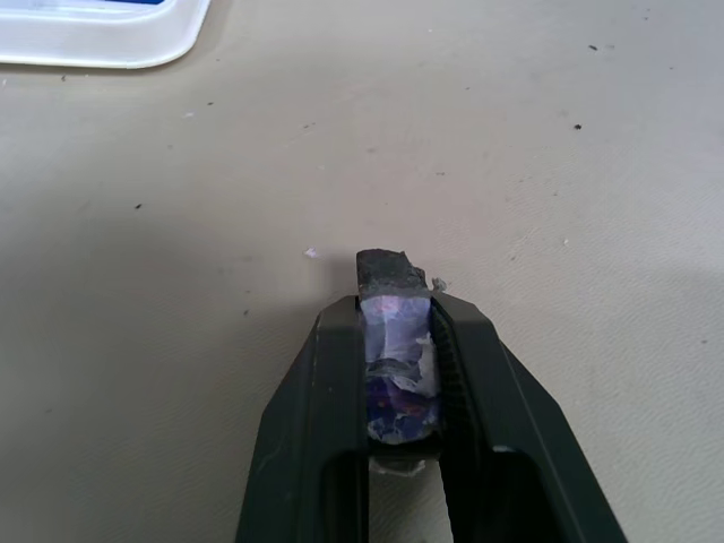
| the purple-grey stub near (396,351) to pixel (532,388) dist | 2.5 cm |
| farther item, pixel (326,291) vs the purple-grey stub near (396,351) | pixel (326,291) |
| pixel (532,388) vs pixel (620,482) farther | pixel (620,482) |
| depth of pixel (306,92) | 15.7 cm |
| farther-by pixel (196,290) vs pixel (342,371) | 5.1 cm |
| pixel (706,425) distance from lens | 9.9 cm |
